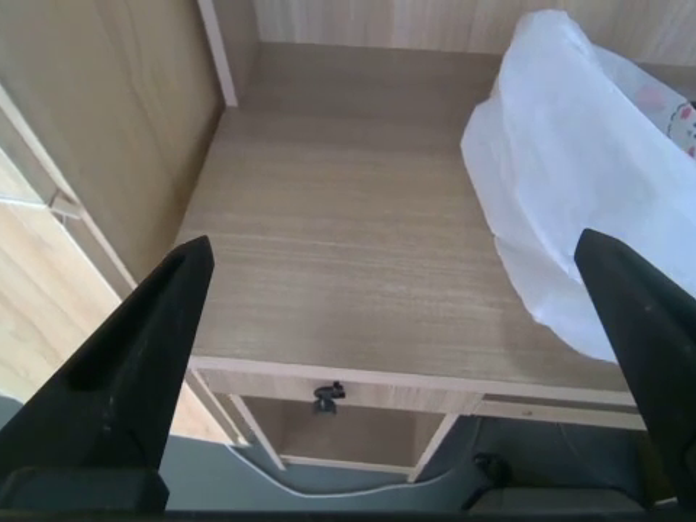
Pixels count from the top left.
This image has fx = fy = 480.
the bag at (624, 173) distance from lens (cm): 33
measured depth of the spot at (406, 93) (cm): 58
point-to-point distance the bag at (624, 173)–the spot at (51, 253) (cm): 44
estimated depth of the spot at (473, 102) (cm): 57
farther from viewpoint the spot at (134, 399) vs the spot at (645, 131): spot at (645, 131)
range the spot at (134, 399) to the spot at (473, 102) (cm): 56
camera range to the spot at (73, 279) (cm): 42
the spot at (164, 39) depth from viewpoint (cm): 43
